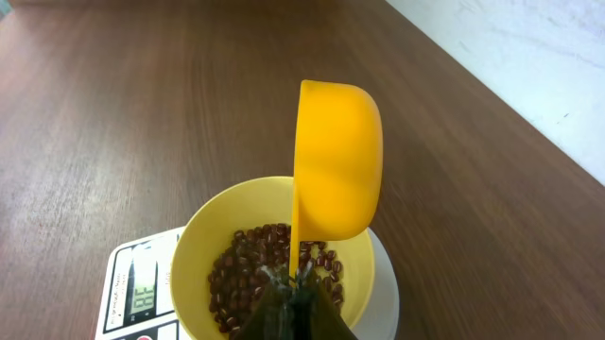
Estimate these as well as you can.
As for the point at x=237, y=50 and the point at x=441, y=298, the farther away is the point at x=237, y=50.
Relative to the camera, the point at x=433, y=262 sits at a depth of 266 millimetres.
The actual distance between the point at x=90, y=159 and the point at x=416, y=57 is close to 495 millimetres.
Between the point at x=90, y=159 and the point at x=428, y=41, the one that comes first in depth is the point at x=90, y=159.
